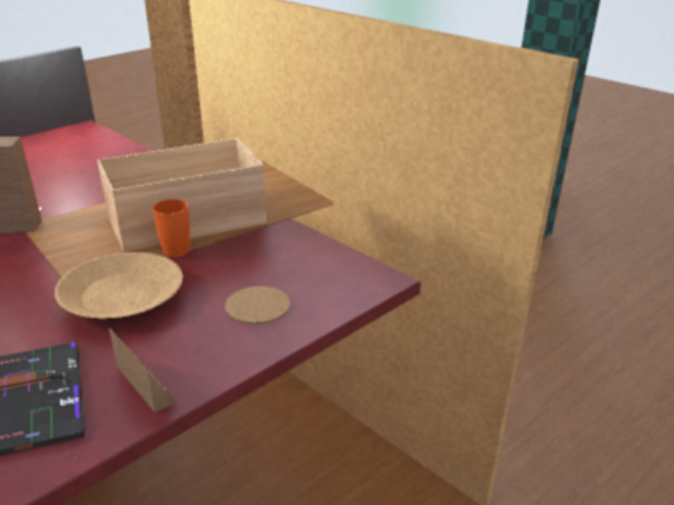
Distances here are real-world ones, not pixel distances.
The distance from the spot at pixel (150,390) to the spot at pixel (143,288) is 29.1 cm.
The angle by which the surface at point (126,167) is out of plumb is 0 deg.
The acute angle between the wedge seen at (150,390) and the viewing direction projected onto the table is 39 deg.
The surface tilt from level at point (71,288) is 30 deg.
